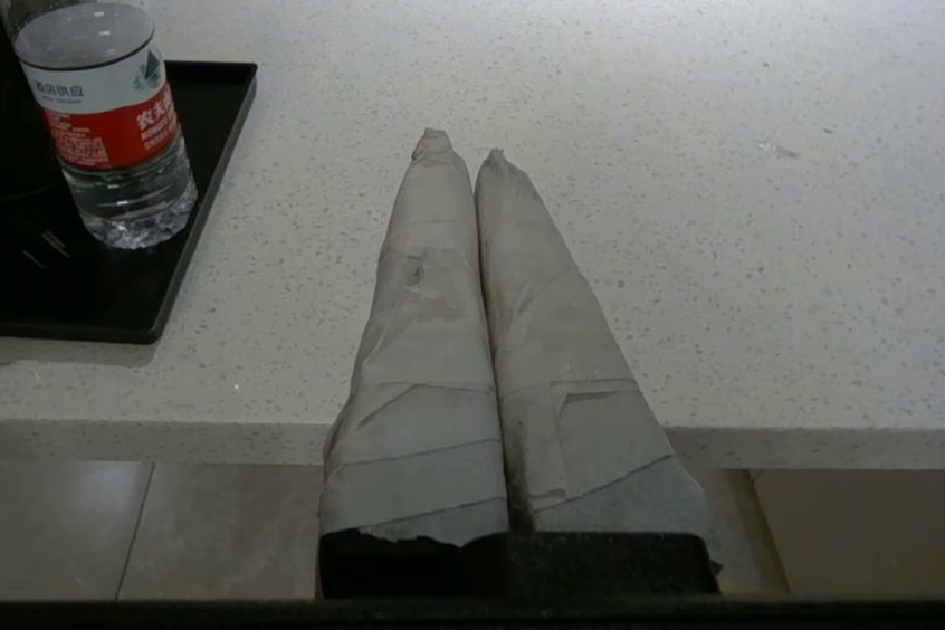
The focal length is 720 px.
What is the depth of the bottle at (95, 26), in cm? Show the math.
True size ≈ 6.2 cm
Edges: (16, 51), (149, 9)
Size in the image = √((149 − 16)² + (51 − 9)²) = 139 px
Distance = focal length × true size / size in the image = 720 × 6.2 / 139 = 32.1 cm
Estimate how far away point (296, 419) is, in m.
0.33
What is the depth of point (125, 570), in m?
1.05
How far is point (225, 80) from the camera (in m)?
0.53
